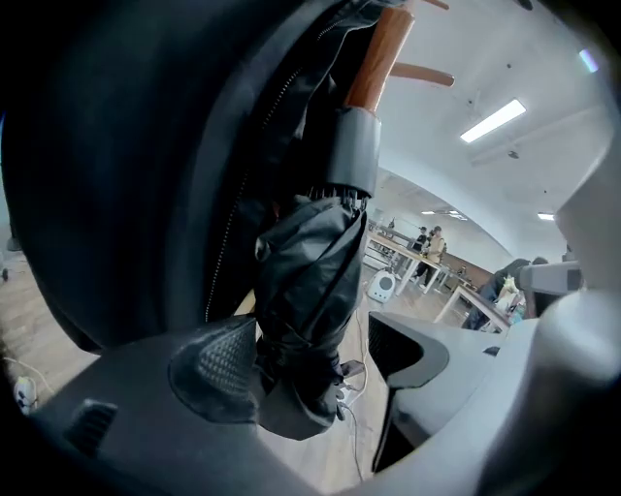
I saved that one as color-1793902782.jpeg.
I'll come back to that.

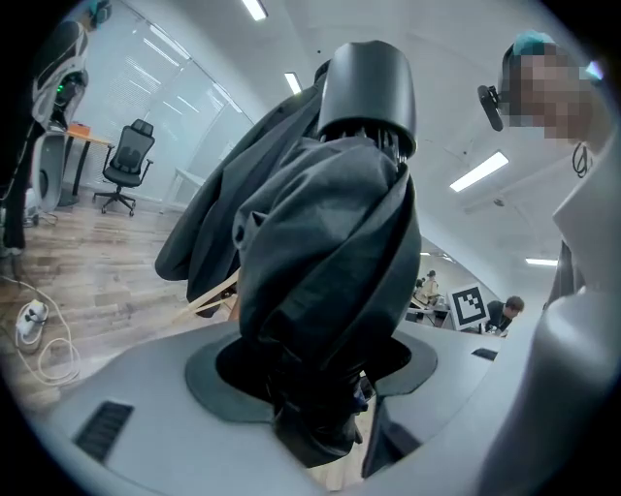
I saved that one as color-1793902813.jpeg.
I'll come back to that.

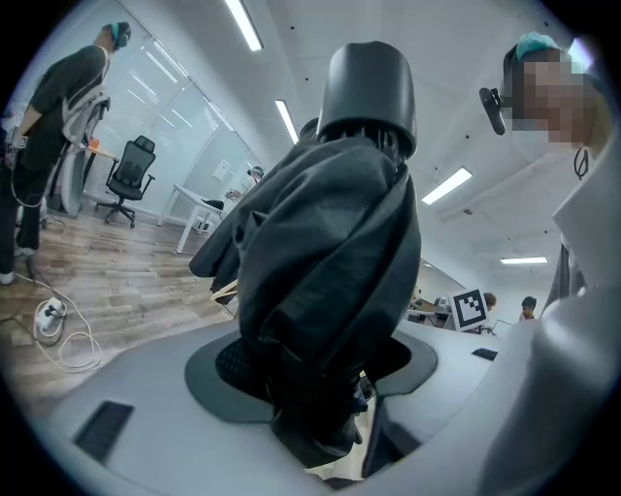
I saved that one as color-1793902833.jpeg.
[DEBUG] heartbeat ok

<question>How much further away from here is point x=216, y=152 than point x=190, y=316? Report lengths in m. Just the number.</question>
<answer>1.72</answer>
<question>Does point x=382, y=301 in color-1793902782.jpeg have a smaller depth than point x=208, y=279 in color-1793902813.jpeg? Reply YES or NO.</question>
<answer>NO.</answer>
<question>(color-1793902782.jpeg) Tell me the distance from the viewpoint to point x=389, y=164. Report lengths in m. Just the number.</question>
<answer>2.70</answer>
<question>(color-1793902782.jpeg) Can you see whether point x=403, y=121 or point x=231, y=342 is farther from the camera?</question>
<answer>point x=403, y=121</answer>
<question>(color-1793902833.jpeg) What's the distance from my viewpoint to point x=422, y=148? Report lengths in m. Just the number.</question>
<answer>2.23</answer>
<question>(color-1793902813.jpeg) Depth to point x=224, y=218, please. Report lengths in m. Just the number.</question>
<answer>0.33</answer>
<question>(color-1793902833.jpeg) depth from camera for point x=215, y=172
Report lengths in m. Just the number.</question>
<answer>2.92</answer>
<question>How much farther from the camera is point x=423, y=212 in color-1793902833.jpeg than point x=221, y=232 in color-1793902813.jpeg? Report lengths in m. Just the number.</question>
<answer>3.03</answer>
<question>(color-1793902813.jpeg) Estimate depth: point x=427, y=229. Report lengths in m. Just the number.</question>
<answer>2.90</answer>
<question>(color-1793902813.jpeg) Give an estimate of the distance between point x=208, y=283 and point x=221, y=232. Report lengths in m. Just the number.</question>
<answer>0.16</answer>
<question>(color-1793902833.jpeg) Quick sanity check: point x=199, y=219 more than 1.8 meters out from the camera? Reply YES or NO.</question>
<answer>YES.</answer>
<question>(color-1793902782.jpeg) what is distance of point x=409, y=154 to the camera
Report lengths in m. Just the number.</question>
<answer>2.47</answer>
